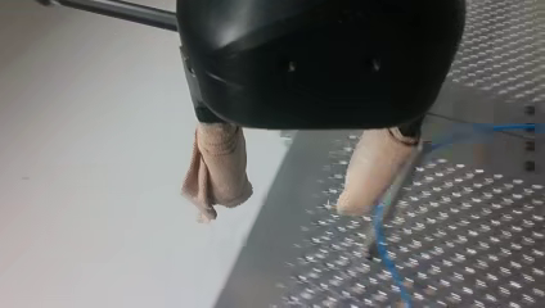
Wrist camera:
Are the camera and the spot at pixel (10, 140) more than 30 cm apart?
Yes

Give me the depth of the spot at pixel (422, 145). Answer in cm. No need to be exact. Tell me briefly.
The depth of the spot at pixel (422, 145) is 44 cm.

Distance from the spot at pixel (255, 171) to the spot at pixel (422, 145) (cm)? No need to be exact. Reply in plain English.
Straight-line distance, the spot at pixel (422, 145) to the spot at pixel (255, 171): 19 cm.

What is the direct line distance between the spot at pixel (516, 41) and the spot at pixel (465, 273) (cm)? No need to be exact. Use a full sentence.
The spot at pixel (465, 273) lies at a distance from the spot at pixel (516, 41) of about 38 cm.

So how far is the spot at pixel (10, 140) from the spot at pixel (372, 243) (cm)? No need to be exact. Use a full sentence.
The spot at pixel (372, 243) lies at a distance from the spot at pixel (10, 140) of about 41 cm.

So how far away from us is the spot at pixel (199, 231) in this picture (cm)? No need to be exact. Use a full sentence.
Relative to the camera, the spot at pixel (199, 231) sits at a depth of 38 cm.

